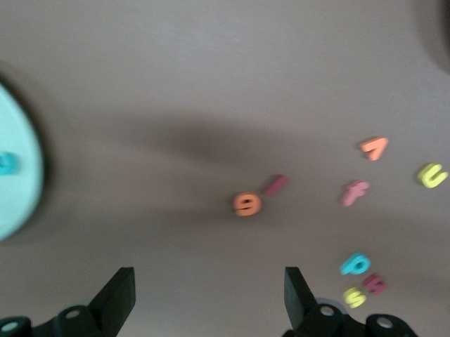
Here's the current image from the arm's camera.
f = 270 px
- Before grasping the green plate near column 17, row 203, does the gripper need to go left?
[A] Yes
[B] No
- A
- How far ahead of the fingertips, along the approach axis, is the green plate near column 17, row 203?
[A] 4.1 inches
[B] 7.3 inches
[C] 12.9 inches
- A
